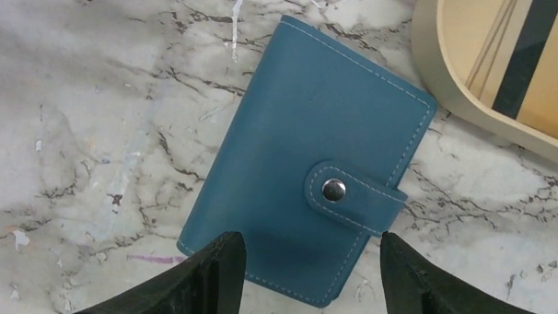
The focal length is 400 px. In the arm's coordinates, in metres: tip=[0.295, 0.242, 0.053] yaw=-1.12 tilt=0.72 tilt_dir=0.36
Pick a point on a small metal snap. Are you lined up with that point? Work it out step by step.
Small metal snap: pixel (334, 190)
Going straight down, the gripper lands at: (308, 228)
Offset right in the picture ~ 0.011 m
Offset up in the picture ~ 0.017 m
Picture right, in the arm's axes = (cos(yaw), sin(yaw)) = (cos(-1.12), sin(-1.12)) = (0.436, -0.900)
Picture up, in the arm's axes = (-sin(yaw), cos(yaw)) = (0.900, 0.436)
Move = offset right * picture right + offset up * picture up = 0.011 * (0.436, -0.900) + 0.017 * (0.900, 0.436) = (0.020, -0.002) m
Goal = tip + move = (0.295, 0.242) + (0.020, -0.002) = (0.315, 0.240) m
Length of the move = sqrt(0.020**2 + (-0.002)**2) = 0.02010 m
Lined up (within 0.02 m)? 0.02010 >= 0.02, so no
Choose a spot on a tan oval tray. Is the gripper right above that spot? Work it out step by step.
Tan oval tray: pixel (459, 19)
Going straight down, the gripper lands at: (308, 228)
Offset right in the picture ~ 0.065 m
Offset up in the picture ~ 0.086 m
Picture right, in the arm's axes = (cos(yaw), sin(yaw)) = (cos(-1.12), sin(-1.12)) = (0.436, -0.900)
Picture up, in the arm's axes = (-sin(yaw), cos(yaw)) = (0.900, 0.436)
Move = offset right * picture right + offset up * picture up = 0.065 * (0.436, -0.900) + 0.086 * (0.900, 0.436) = (0.106, -0.021) m
Goal = tip + move = (0.295, 0.242) + (0.106, -0.021) = (0.401, 0.221) m
Length of the move = sqrt(0.106**2 + (-0.021)**2) = 0.108 m
Lined up (within 0.02 m)? 0.108 >= 0.02, so no
